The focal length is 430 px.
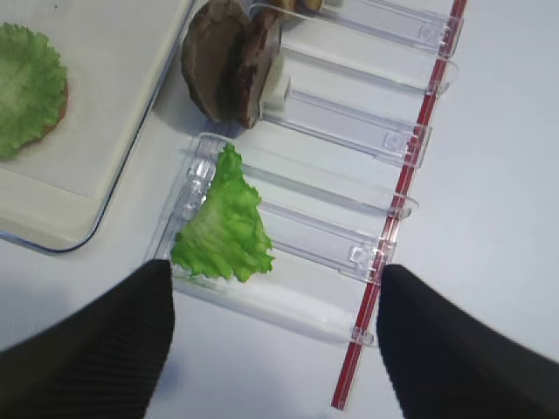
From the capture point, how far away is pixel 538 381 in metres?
0.064

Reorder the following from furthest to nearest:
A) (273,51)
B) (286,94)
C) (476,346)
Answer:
(286,94) > (273,51) > (476,346)

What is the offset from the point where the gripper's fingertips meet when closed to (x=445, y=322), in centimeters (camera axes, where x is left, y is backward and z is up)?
(-3.3, 3.6, 0.0)

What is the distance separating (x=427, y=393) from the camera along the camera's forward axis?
0.089 m

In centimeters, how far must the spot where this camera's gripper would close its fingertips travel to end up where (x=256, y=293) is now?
23.4

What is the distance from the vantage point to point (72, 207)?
35.7cm

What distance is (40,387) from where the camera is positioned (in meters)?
0.059

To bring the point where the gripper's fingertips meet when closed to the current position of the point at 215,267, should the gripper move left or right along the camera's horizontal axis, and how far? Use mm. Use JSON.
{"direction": "left", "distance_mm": 51}

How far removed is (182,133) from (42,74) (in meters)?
0.123

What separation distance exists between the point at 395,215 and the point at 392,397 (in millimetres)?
144

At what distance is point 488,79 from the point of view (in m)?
0.387

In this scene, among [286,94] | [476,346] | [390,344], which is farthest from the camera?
[286,94]

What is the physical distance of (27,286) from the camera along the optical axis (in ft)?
1.138

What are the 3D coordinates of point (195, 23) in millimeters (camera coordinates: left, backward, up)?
(59, -293, 118)

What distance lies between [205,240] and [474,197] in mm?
230

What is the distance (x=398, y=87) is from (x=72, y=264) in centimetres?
31.8

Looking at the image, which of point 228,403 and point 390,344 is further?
point 228,403

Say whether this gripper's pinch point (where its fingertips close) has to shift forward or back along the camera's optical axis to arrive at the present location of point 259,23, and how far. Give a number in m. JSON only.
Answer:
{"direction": "forward", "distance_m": 0.169}

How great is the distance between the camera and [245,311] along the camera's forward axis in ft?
1.136

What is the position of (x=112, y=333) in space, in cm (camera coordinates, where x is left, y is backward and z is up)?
(3.2, -8.2, -2.6)

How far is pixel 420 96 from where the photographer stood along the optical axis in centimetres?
38.3

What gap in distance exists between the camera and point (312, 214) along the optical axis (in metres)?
0.362

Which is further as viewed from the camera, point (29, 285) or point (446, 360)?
point (29, 285)

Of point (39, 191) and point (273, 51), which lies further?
point (39, 191)

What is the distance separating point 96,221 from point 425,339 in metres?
0.322

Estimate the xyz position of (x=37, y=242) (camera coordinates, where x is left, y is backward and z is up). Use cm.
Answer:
(19.9, -35.0, -3.7)
